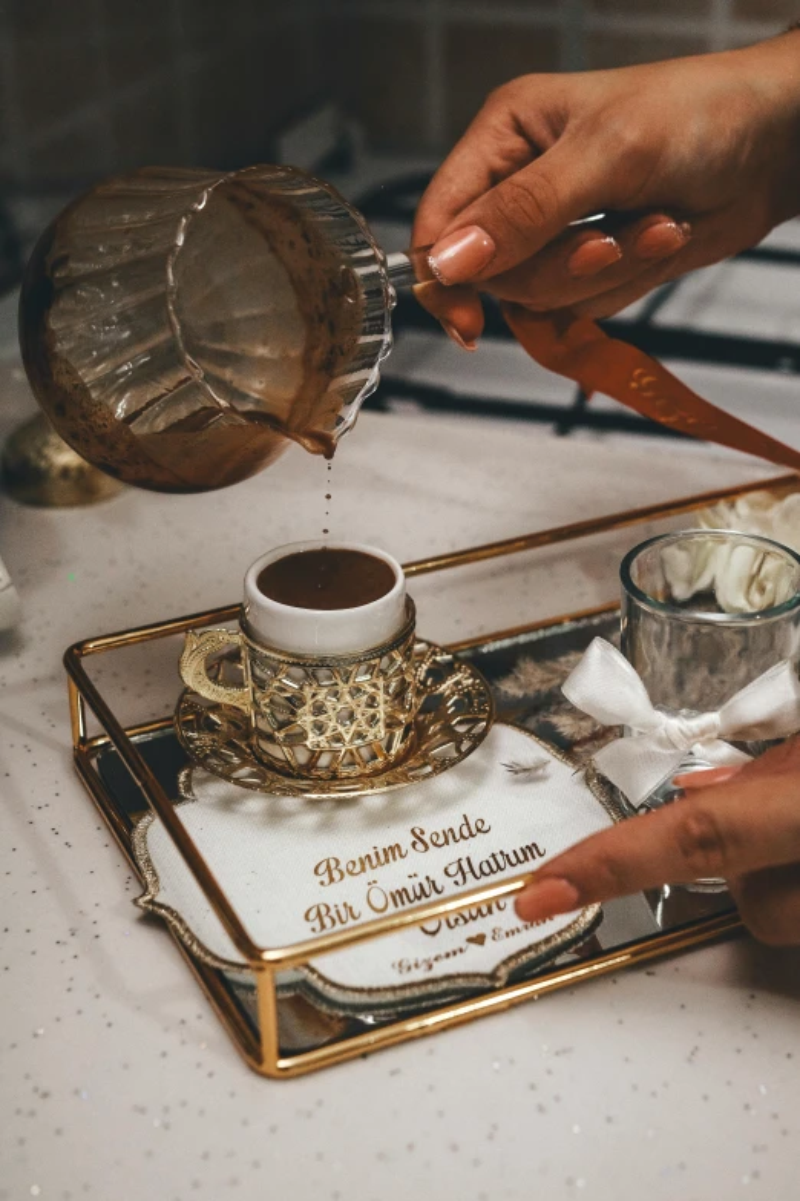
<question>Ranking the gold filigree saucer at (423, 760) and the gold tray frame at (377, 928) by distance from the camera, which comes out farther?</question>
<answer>The gold filigree saucer.</answer>
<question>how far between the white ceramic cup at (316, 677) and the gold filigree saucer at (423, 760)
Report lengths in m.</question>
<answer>0.058m.</answer>
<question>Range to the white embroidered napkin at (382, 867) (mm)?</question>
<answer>736mm.</answer>
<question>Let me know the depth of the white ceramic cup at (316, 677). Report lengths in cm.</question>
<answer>75.4cm.</answer>
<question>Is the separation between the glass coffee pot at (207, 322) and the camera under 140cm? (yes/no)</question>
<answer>Yes.</answer>
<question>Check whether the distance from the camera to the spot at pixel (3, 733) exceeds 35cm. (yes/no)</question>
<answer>Yes.</answer>
